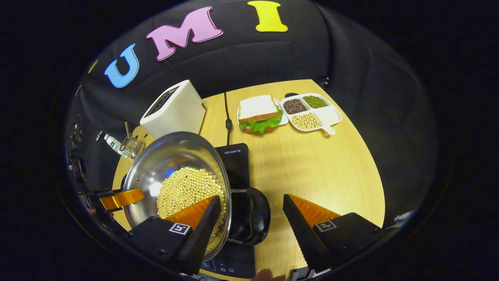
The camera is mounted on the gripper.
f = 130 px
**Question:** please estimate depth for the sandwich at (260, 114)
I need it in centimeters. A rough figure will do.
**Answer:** roughly 29 cm

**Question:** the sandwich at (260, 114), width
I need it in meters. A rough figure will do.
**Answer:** roughly 0.11 m

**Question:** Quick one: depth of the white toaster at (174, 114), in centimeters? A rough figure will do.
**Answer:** roughly 27 cm

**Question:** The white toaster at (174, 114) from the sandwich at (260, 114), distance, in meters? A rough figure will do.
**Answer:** roughly 0.22 m

